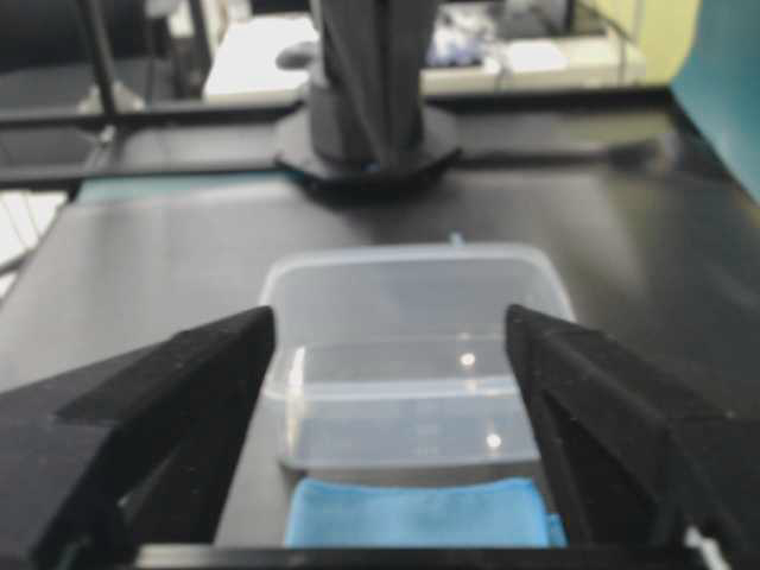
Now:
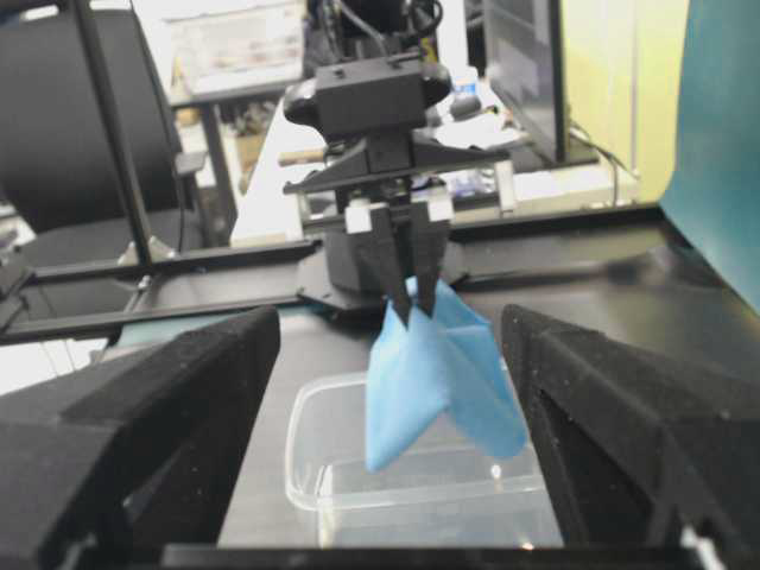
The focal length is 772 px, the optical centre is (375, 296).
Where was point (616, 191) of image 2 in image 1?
[623, 69]
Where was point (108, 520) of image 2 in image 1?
on the gripper
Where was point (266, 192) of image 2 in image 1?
[244, 46]
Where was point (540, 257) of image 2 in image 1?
[539, 135]
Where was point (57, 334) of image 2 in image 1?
[14, 185]
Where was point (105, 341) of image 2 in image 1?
[63, 195]
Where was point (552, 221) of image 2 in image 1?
[554, 97]
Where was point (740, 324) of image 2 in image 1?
[746, 223]
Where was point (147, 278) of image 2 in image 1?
[111, 129]
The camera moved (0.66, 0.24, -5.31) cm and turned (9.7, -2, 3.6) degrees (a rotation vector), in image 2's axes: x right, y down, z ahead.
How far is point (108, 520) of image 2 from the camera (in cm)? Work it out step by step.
In image 1: it moves with the camera, so can't triangulate
Depth by eye ≈ 8.3 cm
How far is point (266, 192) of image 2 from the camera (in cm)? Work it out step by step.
In image 1: (244, 46)
Lens distortion: small
Without the rotation = (244, 46) rotated by (-9.7, 2, -3.6) degrees = (265, 192)
Shift in x = 265 - 266 = -1 px, too small to triangulate
Depth by eye ≈ 134.7 cm
